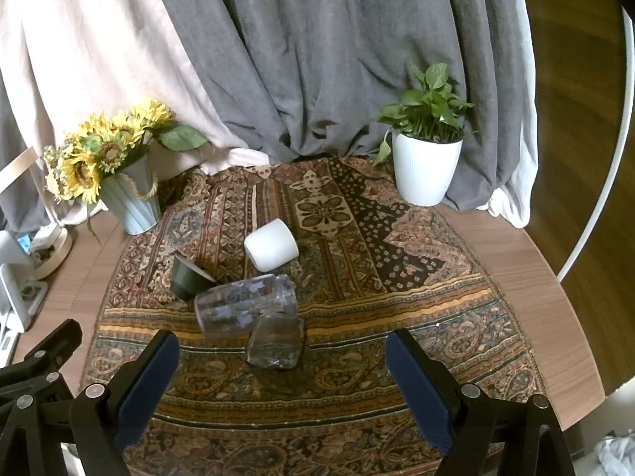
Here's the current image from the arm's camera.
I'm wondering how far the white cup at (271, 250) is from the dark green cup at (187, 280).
Roughly 130 mm
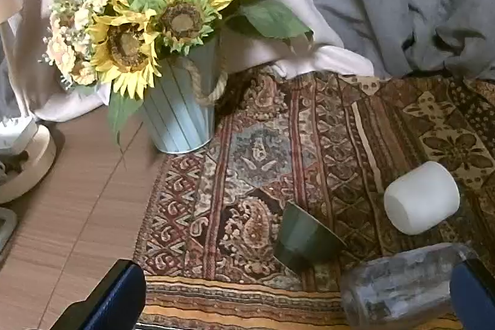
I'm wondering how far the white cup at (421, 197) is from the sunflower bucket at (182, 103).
Roughly 313 mm
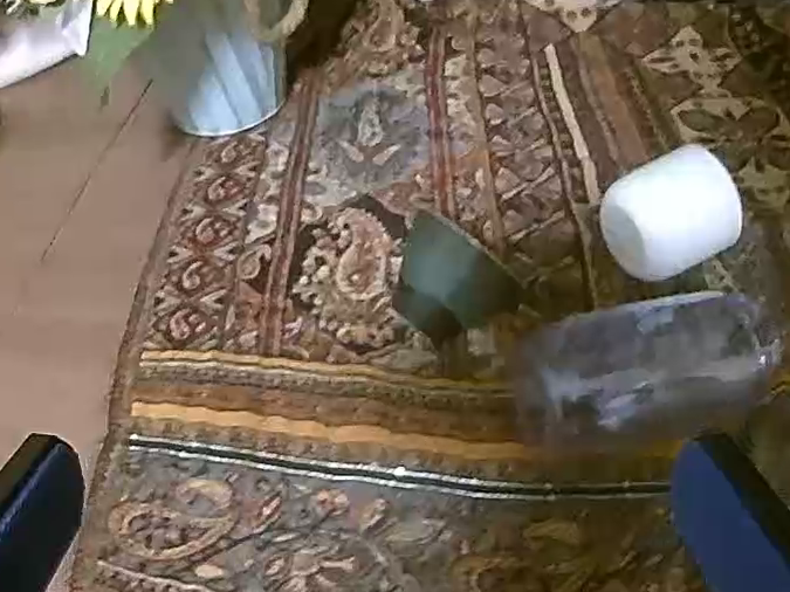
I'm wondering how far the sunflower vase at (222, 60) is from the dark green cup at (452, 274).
Roughly 248 mm
